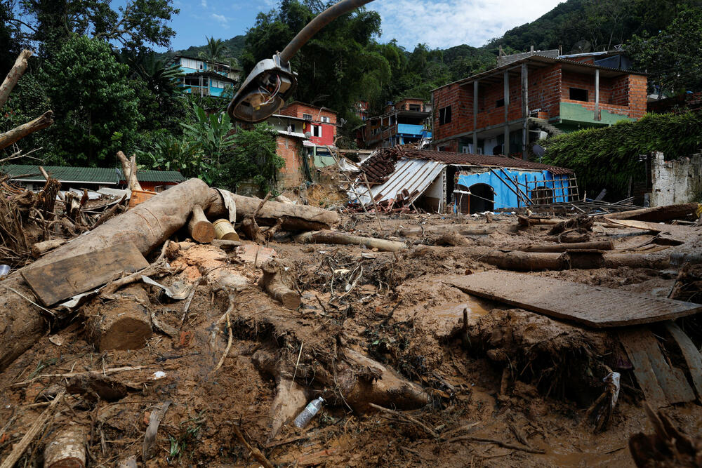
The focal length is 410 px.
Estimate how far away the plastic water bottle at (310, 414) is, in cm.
284.8
